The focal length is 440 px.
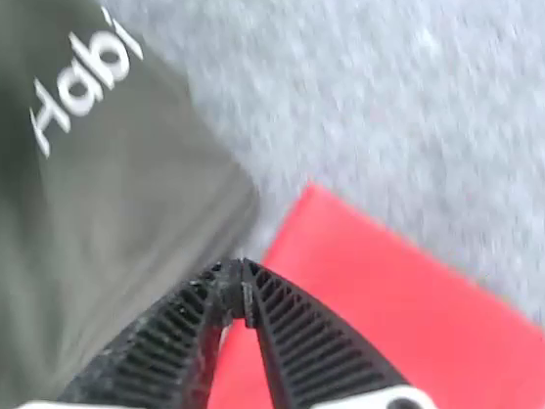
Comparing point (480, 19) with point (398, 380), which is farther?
point (480, 19)

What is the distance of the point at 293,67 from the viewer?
21.8cm

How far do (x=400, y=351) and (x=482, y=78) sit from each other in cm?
15.6

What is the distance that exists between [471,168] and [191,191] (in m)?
0.16

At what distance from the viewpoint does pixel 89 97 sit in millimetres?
192

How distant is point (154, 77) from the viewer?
0.20 meters

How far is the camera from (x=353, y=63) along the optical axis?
0.23 m

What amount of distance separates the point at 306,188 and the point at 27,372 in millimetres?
151

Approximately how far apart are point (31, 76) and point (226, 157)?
0.09 metres

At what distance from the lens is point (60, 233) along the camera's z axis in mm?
194

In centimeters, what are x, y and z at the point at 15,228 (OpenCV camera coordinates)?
(-10.9, 1.0, 18.9)

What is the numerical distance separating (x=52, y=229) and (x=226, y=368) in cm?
9.9

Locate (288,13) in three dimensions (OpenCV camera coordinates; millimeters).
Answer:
(7, -92, 215)

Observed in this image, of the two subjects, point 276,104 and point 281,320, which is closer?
point 281,320

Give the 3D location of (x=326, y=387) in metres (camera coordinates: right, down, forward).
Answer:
(0.010, 0.035, 0.084)

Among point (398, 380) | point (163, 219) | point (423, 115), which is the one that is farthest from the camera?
point (423, 115)

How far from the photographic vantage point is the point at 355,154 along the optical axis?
0.23 metres

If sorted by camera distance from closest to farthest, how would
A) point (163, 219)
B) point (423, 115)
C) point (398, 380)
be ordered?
point (398, 380)
point (163, 219)
point (423, 115)

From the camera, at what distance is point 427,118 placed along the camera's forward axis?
24.2 cm

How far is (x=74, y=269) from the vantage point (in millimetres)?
196

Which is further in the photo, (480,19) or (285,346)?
(480,19)

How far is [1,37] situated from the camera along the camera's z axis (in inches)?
7.12

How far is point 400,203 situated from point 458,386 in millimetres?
98
